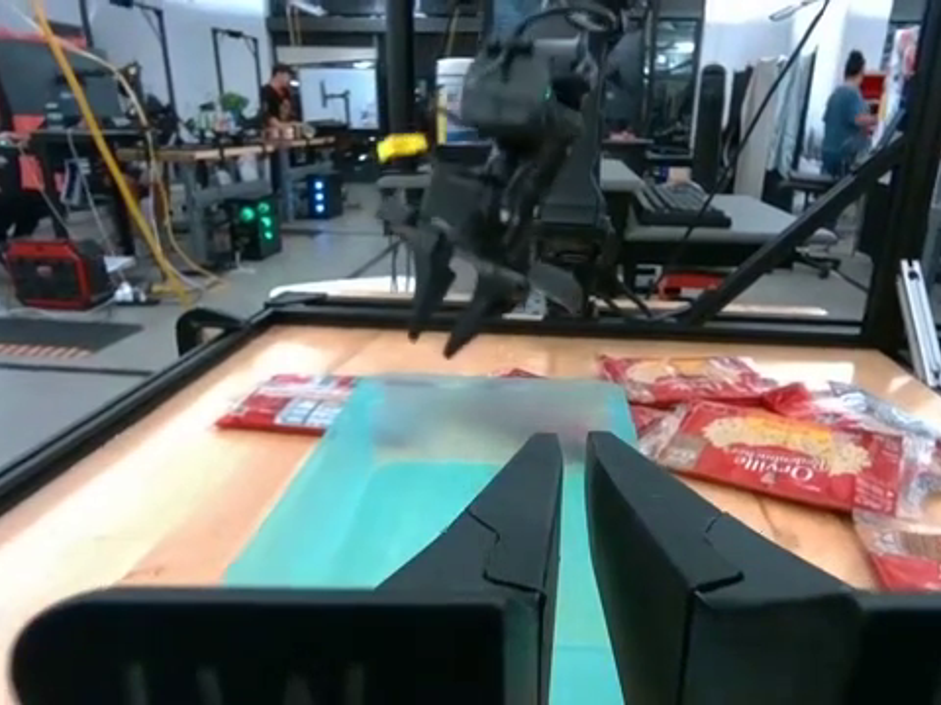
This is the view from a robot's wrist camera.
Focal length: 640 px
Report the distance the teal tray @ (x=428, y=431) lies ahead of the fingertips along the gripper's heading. 347 mm
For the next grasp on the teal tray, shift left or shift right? left
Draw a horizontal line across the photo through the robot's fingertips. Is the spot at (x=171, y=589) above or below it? below
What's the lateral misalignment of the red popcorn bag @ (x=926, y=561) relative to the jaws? 221 mm right
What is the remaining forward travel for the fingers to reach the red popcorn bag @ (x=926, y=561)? 199 mm
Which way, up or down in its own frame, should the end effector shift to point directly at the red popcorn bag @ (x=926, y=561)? down
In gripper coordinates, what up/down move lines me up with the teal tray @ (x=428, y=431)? 166 mm down
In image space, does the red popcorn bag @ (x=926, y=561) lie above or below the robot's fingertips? below
